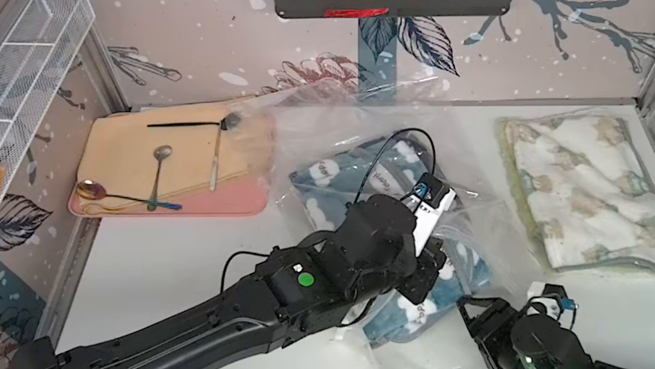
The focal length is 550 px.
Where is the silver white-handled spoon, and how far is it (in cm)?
(212, 185), 108.6 cm
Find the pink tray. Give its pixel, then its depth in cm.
(245, 194), 108.2 cm
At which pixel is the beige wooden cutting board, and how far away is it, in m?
(213, 141), 1.170 m
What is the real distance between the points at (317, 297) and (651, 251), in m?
0.666
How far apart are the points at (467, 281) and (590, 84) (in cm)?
63.5
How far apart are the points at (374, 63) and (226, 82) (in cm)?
33.2
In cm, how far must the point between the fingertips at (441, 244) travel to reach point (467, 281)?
16.1
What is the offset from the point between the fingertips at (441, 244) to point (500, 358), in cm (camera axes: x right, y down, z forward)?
7.7, 14.9, -1.1
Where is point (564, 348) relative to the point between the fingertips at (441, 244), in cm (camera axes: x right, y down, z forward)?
11.7, 9.2, -13.1
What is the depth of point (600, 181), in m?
1.037
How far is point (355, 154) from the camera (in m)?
1.038
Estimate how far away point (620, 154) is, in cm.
106.2
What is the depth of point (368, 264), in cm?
56.1
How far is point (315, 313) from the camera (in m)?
0.522
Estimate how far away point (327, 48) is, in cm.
119.0
